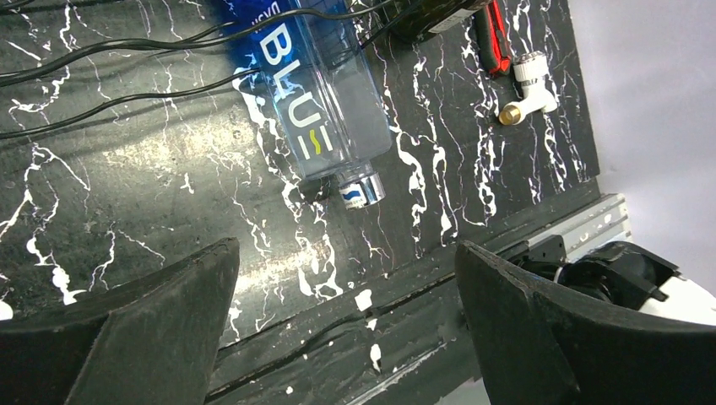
Query: Starting at the gripper's fingertips, how far do you go along each camera axis (x right, y down, z forward) to get to the bottle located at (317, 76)? Answer in cm as x, y, z.
Result: [-2.1, -10.6, 9.8]
